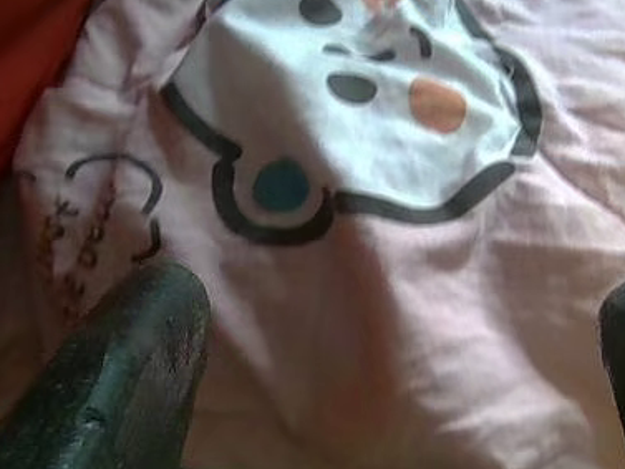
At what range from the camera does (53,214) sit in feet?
1.11

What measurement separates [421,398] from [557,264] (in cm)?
7.6

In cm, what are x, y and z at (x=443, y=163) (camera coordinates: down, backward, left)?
(-3.0, -28.2, -5.5)

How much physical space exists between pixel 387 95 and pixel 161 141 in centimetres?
10.6

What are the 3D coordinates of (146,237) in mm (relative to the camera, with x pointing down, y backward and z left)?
(2, -304, 74)

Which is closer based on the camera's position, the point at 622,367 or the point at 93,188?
the point at 622,367

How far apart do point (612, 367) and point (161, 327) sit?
6.4cm

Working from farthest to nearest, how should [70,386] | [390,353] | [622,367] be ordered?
[390,353], [622,367], [70,386]

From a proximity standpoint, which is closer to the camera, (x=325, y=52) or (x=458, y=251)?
(x=458, y=251)

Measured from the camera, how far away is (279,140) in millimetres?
291

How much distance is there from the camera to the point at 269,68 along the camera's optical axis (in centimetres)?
30.0

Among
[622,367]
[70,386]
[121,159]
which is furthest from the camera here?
[121,159]

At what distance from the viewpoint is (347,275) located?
0.26 metres

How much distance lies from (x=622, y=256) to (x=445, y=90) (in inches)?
4.27

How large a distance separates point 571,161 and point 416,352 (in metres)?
0.11

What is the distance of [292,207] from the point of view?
0.28 m

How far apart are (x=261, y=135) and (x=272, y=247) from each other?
0.166ft

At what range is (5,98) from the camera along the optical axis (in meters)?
0.36

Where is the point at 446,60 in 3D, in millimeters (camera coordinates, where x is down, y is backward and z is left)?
(-82, -318, -63)

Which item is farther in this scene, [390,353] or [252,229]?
[252,229]

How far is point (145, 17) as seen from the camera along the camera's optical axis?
386 millimetres

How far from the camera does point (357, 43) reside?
1.052 feet

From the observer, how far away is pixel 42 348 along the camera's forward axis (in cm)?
37.0
